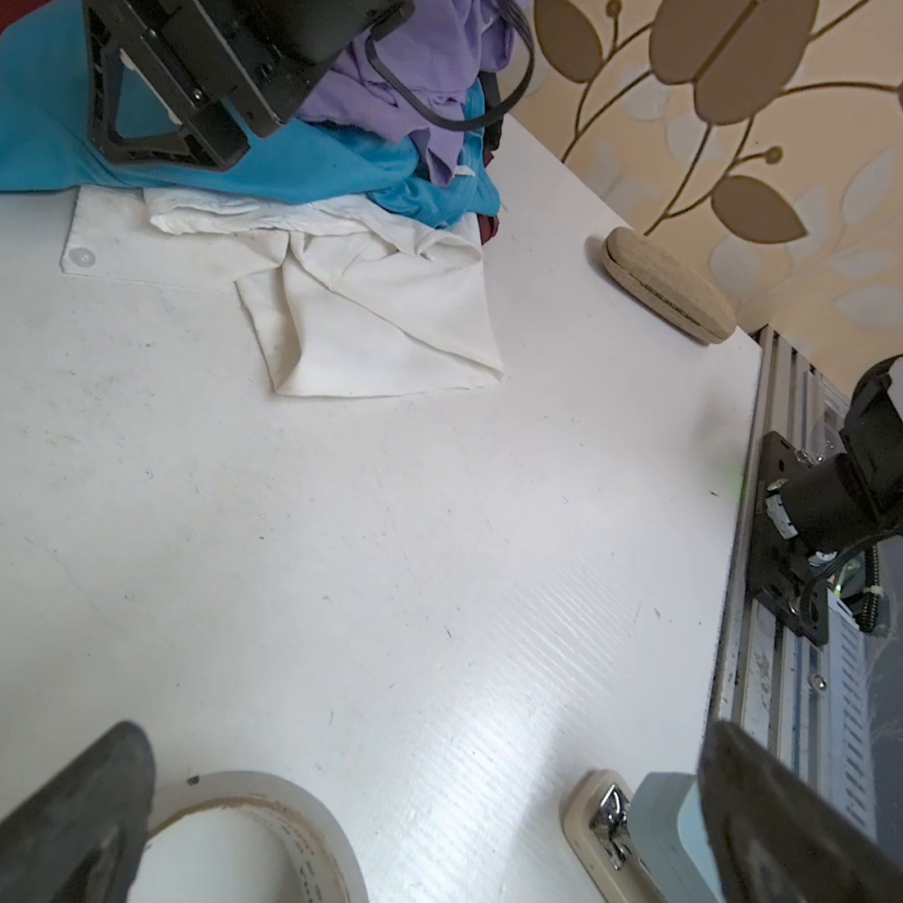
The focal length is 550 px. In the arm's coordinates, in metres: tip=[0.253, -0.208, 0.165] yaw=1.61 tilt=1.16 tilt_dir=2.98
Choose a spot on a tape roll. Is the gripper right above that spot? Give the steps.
Tape roll: pixel (247, 862)
Going straight down, the gripper lands at: (274, 819)
Error right in the image ≈ 0.000 m
Error up in the image ≈ -0.010 m
Image right, in the arm's axes = (cos(yaw), sin(yaw)) = (cos(1.61), sin(1.61)) = (-0.039, 0.999)
Image up, in the arm's axes = (-sin(yaw), cos(yaw)) = (-0.999, -0.039)
Move = error right · image right + error up · image up = 0.000 · (-0.039, 0.999) + (-0.010) · (-0.999, -0.039) = (0.010, 0.000) m
New position = tip + move = (0.253, -0.208) + (0.010, 0.000) = (0.263, -0.208) m
Length of the move = √(0.010² + 0.000²) = 0.010 m
Lined up (within 0.02 m)? 0.010 < 0.02, so yes
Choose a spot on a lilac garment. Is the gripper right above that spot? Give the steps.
Lilac garment: pixel (455, 43)
Going straight down, the gripper lands at: (274, 819)
Error right in the image ≈ 0.039 m
Error up in the image ≈ 0.422 m
Image right, in the arm's axes = (cos(yaw), sin(yaw)) = (cos(1.61), sin(1.61)) = (-0.039, 0.999)
Image up, in the arm's axes = (-sin(yaw), cos(yaw)) = (-0.999, -0.039)
Move = error right · image right + error up · image up = 0.039 · (-0.039, 0.999) + 0.422 · (-0.999, -0.039) = (-0.423, 0.023) m
New position = tip + move = (0.253, -0.208) + (-0.423, 0.023) = (-0.170, -0.185) m
Length of the move = √((-0.423)² + 0.023²) = 0.424 m
Lined up (within 0.02 m)? 0.424 ≥ 0.02, so no
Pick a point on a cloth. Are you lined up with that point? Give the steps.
Cloth: pixel (361, 288)
Going straight down, the gripper lands at: (274, 819)
Error right in the image ≈ 0.015 m
Error up in the image ≈ 0.270 m
Image right, in the arm's axes = (cos(yaw), sin(yaw)) = (cos(1.61), sin(1.61)) = (-0.039, 0.999)
Image up, in the arm's axes = (-sin(yaw), cos(yaw)) = (-0.999, -0.039)
Move = error right · image right + error up · image up = 0.015 · (-0.039, 0.999) + 0.270 · (-0.999, -0.039) = (-0.270, 0.004) m
New position = tip + move = (0.253, -0.208) + (-0.270, 0.004) = (-0.017, -0.204) m
Length of the move = √((-0.270)² + 0.004²) = 0.270 m
Lined up (within 0.02 m)? 0.270 ≥ 0.02, so no
